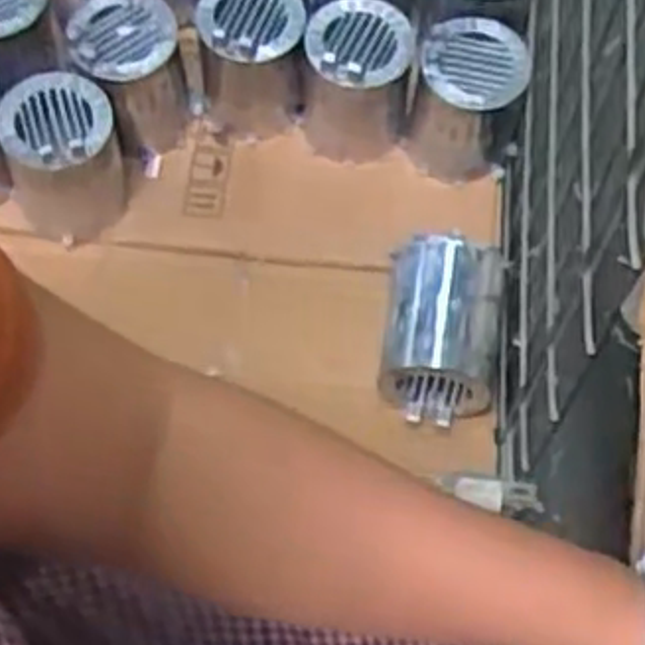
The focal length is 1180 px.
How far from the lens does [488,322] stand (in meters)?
0.922

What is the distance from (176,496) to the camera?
0.435 m

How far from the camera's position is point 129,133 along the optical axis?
3.228ft

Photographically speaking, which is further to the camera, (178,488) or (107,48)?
(107,48)

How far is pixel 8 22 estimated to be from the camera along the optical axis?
3.154 ft

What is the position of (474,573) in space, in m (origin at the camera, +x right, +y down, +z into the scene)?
(0.057, 0.093, 0.434)

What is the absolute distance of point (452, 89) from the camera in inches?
36.94

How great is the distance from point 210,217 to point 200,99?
0.108 meters

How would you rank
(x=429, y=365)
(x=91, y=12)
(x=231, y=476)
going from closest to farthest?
(x=231, y=476), (x=429, y=365), (x=91, y=12)

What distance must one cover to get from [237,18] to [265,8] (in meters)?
0.025

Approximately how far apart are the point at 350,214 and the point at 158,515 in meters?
0.620

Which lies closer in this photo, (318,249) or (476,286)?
(476,286)

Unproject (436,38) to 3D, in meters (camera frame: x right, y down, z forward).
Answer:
(0.092, -0.227, 0.954)

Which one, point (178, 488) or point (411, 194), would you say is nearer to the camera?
point (178, 488)

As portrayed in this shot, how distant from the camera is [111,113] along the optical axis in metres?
0.925

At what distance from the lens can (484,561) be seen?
435 mm

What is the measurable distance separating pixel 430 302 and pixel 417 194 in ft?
0.591

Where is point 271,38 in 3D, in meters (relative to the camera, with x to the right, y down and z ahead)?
(-0.040, -0.224, 0.947)

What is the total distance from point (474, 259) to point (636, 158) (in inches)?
12.46

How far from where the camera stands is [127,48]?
3.082 feet

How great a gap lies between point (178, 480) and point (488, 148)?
635 millimetres

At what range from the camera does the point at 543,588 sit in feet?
1.421

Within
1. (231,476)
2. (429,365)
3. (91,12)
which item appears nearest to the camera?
(231,476)
